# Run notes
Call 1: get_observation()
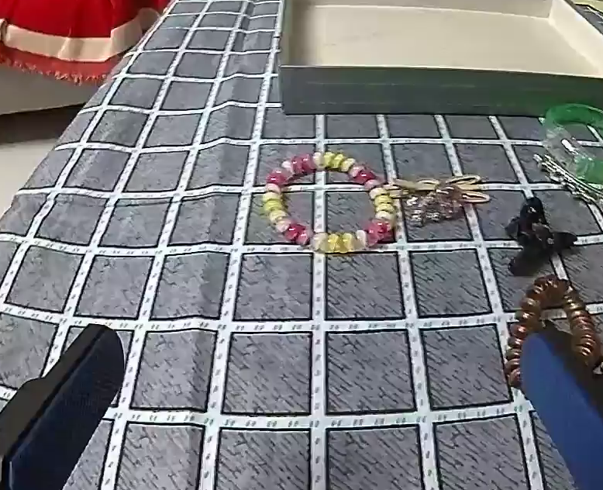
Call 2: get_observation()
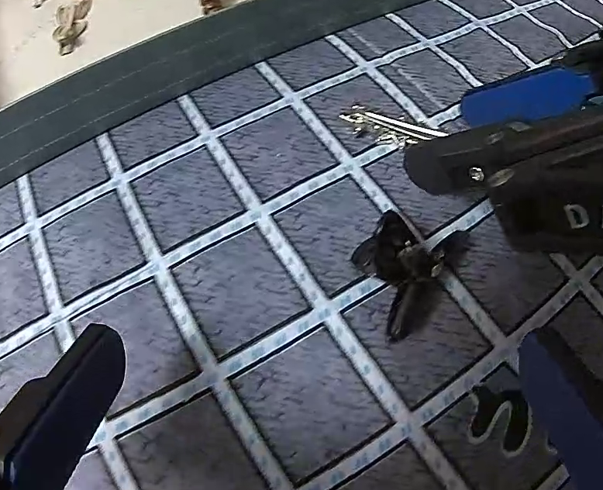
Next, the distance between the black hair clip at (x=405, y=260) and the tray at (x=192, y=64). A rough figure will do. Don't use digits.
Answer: Twelve centimetres
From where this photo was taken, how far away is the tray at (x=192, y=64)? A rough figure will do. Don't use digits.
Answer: Nineteen centimetres
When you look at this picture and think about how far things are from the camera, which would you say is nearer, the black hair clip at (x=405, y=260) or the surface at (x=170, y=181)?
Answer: The black hair clip at (x=405, y=260)
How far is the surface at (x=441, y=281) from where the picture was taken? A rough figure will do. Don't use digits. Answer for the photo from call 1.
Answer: Twenty-one centimetres
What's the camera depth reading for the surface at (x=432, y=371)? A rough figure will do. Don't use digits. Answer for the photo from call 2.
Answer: Fourteen centimetres
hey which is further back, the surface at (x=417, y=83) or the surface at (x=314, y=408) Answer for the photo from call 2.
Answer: The surface at (x=417, y=83)
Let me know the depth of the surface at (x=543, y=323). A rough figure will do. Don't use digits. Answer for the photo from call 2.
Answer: Fourteen centimetres
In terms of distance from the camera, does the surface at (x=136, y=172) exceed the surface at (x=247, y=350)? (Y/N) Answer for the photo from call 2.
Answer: Y
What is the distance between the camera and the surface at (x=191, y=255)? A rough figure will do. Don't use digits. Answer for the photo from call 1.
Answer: Twenty-three centimetres
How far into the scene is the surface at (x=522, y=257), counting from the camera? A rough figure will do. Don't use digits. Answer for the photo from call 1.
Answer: Twenty-one centimetres
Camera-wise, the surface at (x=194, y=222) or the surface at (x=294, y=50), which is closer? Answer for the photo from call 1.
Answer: The surface at (x=194, y=222)
